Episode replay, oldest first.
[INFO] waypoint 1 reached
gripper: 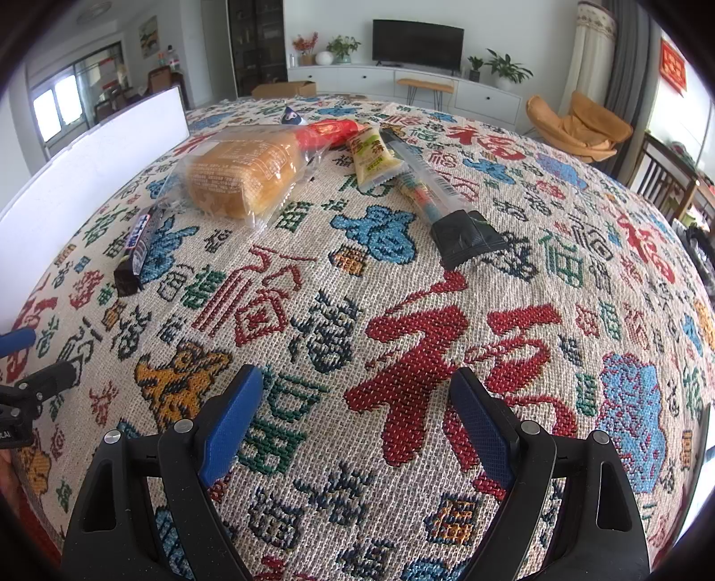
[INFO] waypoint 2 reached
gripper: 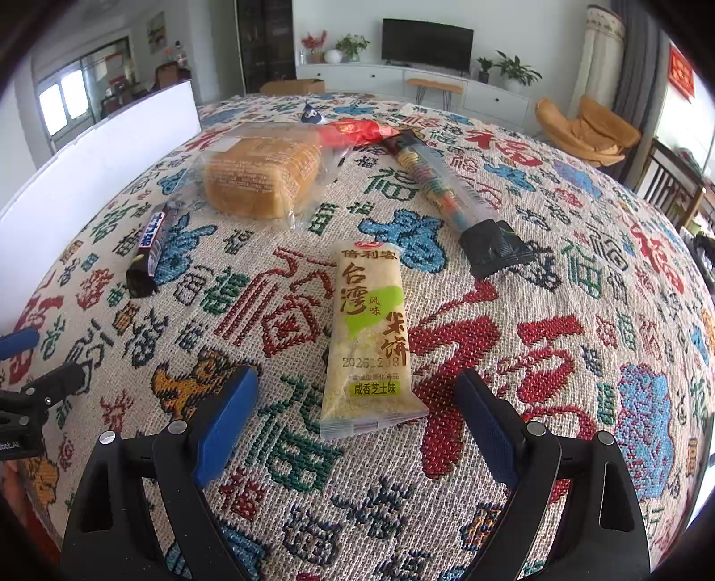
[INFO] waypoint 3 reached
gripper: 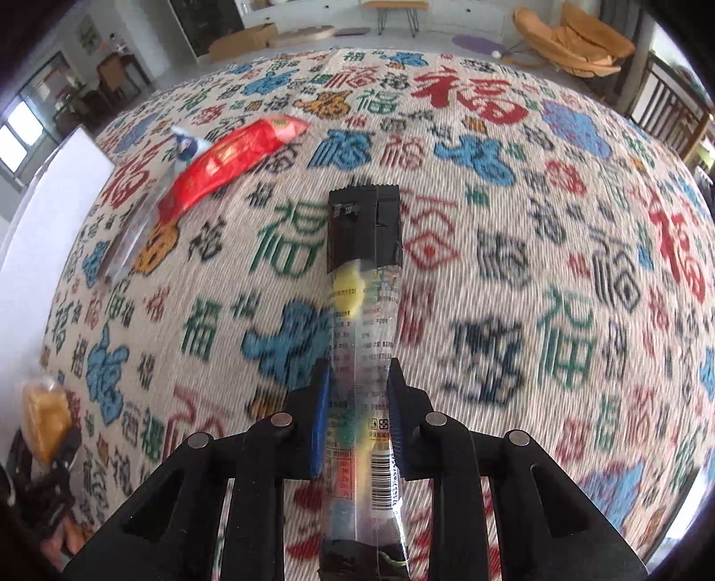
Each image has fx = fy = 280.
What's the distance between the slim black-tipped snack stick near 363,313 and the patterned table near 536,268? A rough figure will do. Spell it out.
ten centimetres

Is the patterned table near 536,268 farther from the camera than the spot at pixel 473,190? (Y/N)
N

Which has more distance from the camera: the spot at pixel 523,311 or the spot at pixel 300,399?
the spot at pixel 523,311

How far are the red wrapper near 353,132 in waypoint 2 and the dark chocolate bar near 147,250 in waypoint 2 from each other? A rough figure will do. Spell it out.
twenty-two centimetres

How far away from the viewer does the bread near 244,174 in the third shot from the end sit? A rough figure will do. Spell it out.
fifteen centimetres

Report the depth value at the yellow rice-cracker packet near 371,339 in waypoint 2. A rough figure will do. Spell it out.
eleven centimetres

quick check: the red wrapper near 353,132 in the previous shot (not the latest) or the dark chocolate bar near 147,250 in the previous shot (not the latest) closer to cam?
the dark chocolate bar

